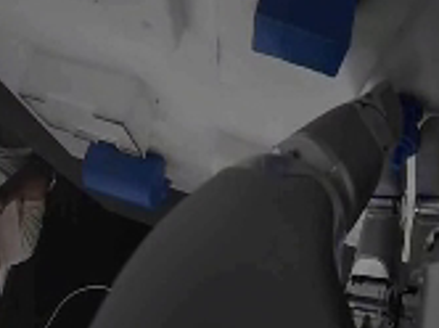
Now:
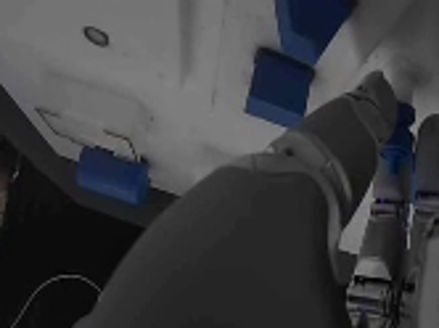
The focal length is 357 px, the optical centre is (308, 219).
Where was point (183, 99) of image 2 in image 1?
[186, 65]
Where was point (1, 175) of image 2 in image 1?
[38, 184]
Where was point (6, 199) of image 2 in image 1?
[44, 207]
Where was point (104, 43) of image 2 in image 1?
out of view
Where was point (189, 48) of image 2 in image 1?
out of view
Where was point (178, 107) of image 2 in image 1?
[182, 79]
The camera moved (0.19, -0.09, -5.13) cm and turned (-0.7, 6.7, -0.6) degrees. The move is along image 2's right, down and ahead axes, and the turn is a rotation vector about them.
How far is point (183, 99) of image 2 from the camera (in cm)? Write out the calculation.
Same point in image 1: (186, 65)
Lens distortion: too large to triangulate
Estimated depth: about 17.9 cm
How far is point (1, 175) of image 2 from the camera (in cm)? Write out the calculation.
Same point in image 1: (38, 184)
Lens distortion: too large to triangulate
Estimated depth: about 111.3 cm
